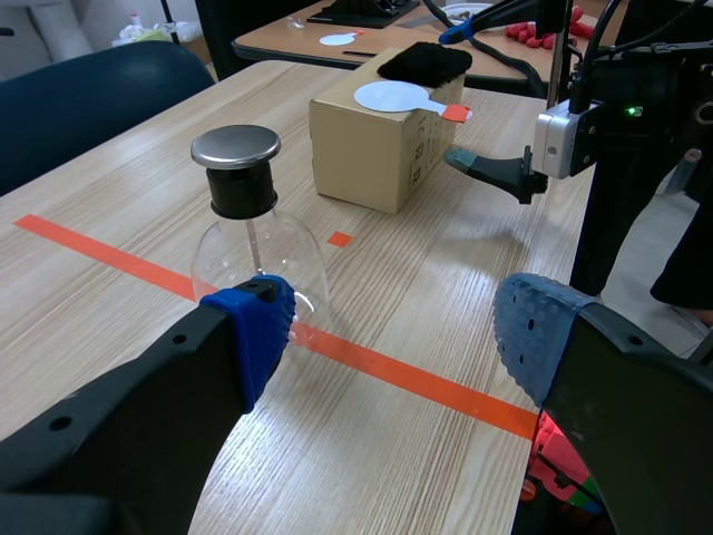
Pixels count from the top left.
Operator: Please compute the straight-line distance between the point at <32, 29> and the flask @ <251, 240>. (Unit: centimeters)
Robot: About 307.2 centimeters.
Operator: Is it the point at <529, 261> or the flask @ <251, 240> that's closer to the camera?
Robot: The flask @ <251, 240>.
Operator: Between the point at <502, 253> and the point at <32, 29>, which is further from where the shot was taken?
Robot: The point at <32, 29>.
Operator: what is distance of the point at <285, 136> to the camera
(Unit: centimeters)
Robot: About 58.3 centimeters.
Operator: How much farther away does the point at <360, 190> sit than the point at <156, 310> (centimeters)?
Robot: About 8.7 centimeters.
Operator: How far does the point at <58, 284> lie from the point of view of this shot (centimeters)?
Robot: About 38.6 centimeters.
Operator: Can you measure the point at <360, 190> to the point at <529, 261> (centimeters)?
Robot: About 17.8 centimeters.
